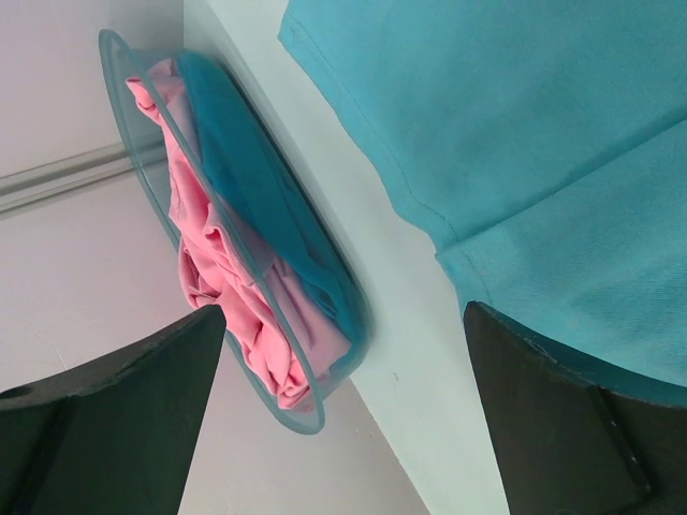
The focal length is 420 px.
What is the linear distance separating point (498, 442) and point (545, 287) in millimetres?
80

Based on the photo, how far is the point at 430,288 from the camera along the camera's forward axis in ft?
0.836

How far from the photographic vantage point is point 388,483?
19.32 inches

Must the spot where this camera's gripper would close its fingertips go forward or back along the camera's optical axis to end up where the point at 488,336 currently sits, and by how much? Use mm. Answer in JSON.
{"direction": "back", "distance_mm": 26}

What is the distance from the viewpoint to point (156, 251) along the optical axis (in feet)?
1.643

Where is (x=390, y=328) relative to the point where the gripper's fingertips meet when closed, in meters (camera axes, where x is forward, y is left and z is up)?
(0.170, -0.035, -0.034)

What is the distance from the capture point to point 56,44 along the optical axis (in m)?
0.336

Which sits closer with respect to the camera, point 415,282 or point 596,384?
point 596,384

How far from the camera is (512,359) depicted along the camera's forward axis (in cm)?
10.6

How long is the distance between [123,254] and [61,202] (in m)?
0.091

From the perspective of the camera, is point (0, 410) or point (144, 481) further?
point (144, 481)

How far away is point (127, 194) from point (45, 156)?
0.296 ft

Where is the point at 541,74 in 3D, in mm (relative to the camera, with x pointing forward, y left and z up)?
(144, -67, 65)

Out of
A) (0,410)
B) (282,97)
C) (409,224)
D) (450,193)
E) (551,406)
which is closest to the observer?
(0,410)

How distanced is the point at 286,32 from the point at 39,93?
263 mm

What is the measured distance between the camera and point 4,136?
38.5 centimetres

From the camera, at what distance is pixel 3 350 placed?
1.352ft

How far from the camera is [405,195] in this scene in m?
0.225

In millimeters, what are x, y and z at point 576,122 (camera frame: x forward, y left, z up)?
(141, -78, 47)

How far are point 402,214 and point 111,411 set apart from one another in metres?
0.178

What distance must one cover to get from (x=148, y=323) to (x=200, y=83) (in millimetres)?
279

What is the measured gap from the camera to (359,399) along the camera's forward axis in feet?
1.580

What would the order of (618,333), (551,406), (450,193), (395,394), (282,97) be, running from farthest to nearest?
(395,394)
(282,97)
(450,193)
(618,333)
(551,406)

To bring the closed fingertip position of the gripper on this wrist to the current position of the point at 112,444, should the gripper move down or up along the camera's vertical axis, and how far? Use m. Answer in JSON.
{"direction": "down", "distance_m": 0.017}

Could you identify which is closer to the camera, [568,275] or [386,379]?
[568,275]

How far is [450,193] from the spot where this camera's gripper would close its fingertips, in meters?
0.089

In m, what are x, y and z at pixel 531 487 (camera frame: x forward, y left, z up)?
(0.096, -0.043, -0.053)
